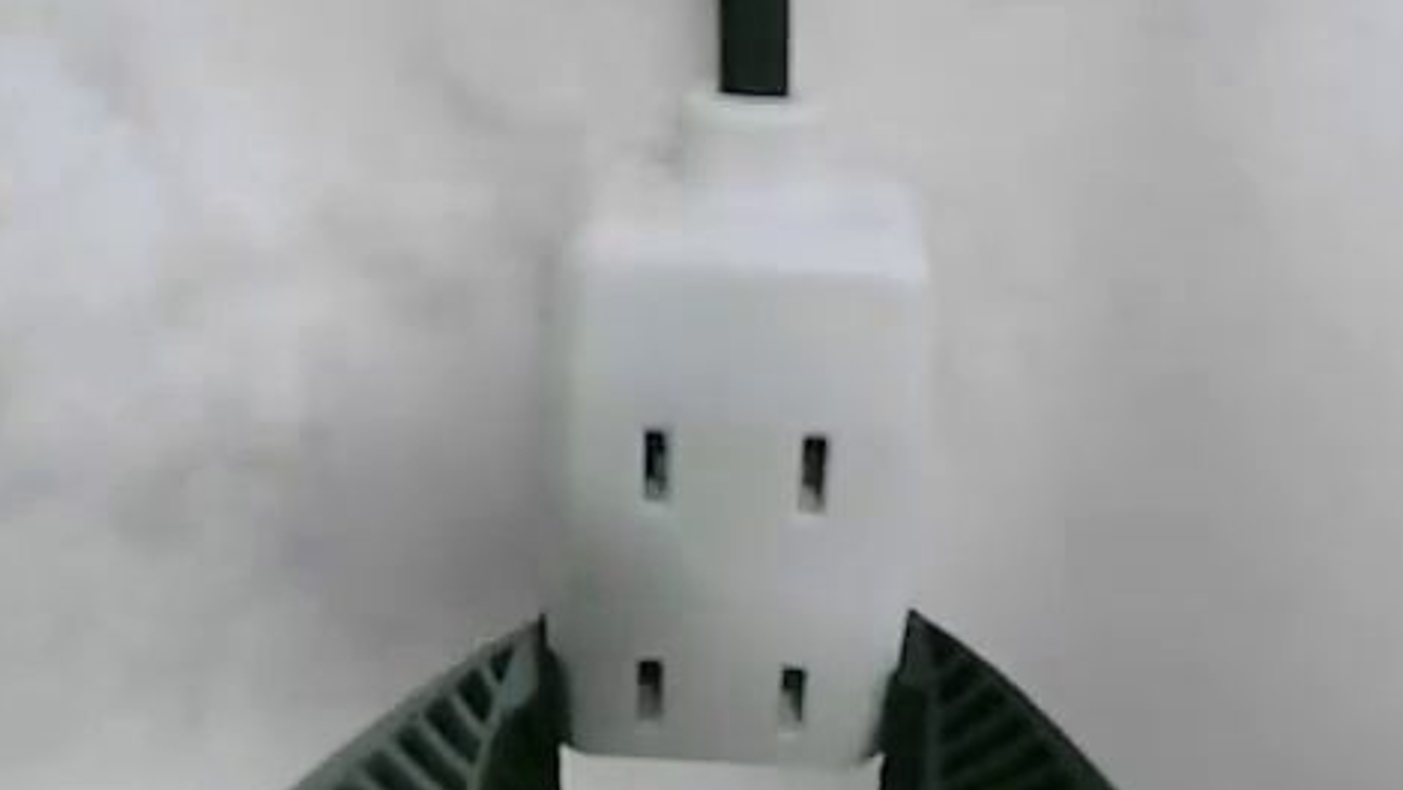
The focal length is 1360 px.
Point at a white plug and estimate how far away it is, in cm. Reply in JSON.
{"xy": [746, 318], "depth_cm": 10.0}
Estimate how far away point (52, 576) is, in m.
0.129
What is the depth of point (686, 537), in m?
0.109
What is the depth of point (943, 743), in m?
0.105
